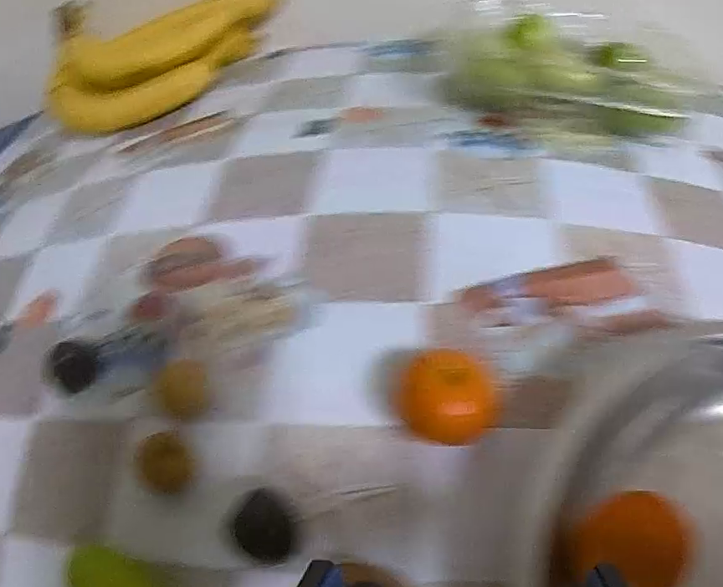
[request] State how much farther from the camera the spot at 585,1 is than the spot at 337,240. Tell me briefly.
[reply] 11.7 centimetres.
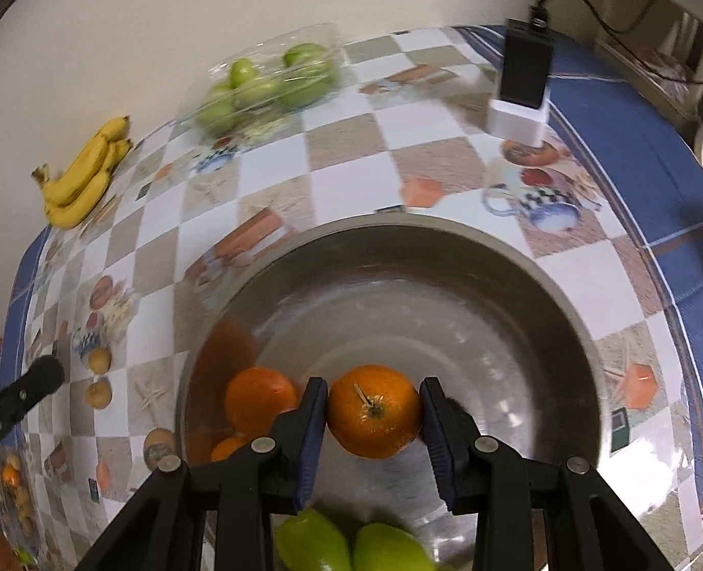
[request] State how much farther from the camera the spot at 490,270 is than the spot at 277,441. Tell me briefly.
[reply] 7.7 centimetres.
